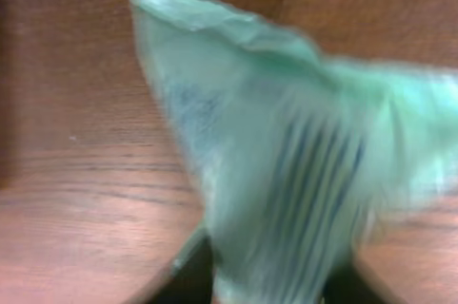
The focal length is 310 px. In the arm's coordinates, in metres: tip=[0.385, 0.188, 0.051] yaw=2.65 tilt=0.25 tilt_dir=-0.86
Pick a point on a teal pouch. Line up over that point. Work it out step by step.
Teal pouch: pixel (328, 141)
Spot straight below the gripper: (292, 163)
Offset right in the picture ≈ 0.016 m
Offset up in the picture ≈ 0.014 m
Picture right, in the arm's axes = (cos(yaw), sin(yaw)) = (cos(2.65), sin(2.65)) = (-0.882, 0.472)
Picture up, in the arm's axes = (-sin(yaw), cos(yaw)) = (-0.472, -0.882)
Move = offset right × picture right + offset up × picture up = 0.016 × (-0.882, 0.472) + 0.014 × (-0.472, -0.882) = (-0.021, -0.005) m
New position = tip + move = (0.385, 0.188) + (-0.021, -0.005) = (0.364, 0.183) m
Distance to move = √((-0.021)² + (-0.005)²) = 0.022 m
Already lined up (within 0.02 m)? 0.022 ≥ 0.02, so no
